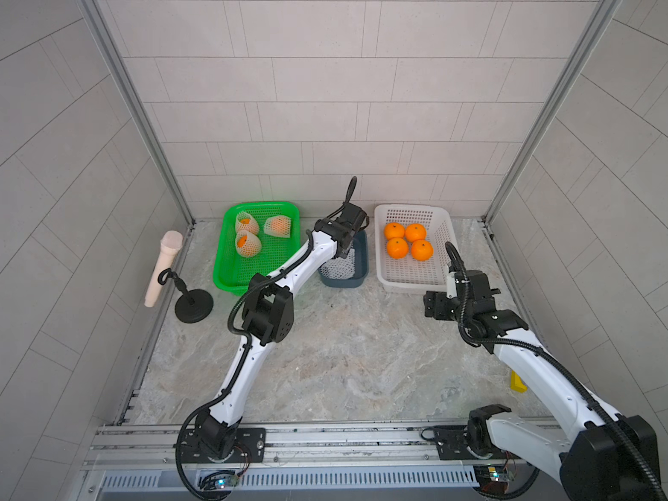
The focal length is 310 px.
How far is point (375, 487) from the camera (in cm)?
69.3
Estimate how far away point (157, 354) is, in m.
0.884
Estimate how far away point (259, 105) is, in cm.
92.4
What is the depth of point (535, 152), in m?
1.004
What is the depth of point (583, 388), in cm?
45.6
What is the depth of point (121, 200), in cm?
86.4
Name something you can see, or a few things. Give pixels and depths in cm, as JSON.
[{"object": "netted orange middle left", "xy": [248, 244], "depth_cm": 104.5}, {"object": "orange front right", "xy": [390, 230], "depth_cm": 113.2}, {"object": "netted orange front left", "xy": [397, 248], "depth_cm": 107.8}, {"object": "white plastic basket", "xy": [408, 275], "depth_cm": 105.7}, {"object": "aluminium rail frame", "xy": [345, 467], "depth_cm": 72.0}, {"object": "green plastic basket", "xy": [233, 271], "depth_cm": 105.7}]
